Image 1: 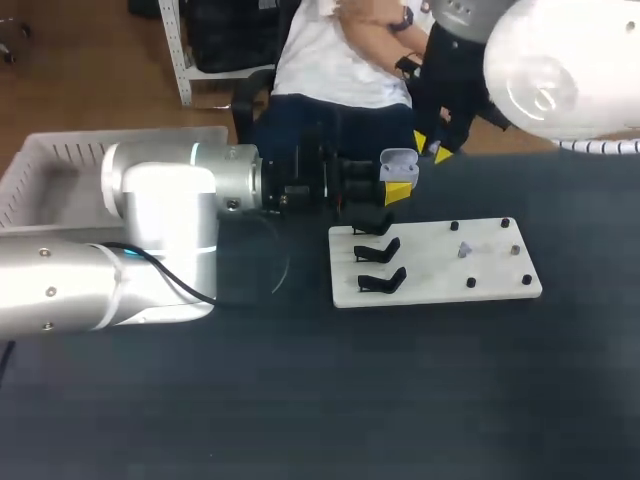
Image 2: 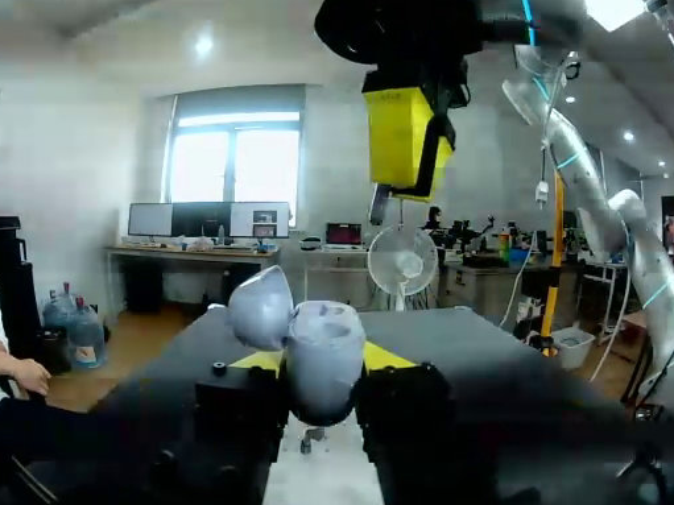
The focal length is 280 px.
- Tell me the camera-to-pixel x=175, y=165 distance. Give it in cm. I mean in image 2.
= 272
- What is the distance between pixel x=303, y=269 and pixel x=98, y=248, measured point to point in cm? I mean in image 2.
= 206
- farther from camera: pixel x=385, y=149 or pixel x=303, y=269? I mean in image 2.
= pixel x=303, y=269
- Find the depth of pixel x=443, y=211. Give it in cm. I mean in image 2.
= 270
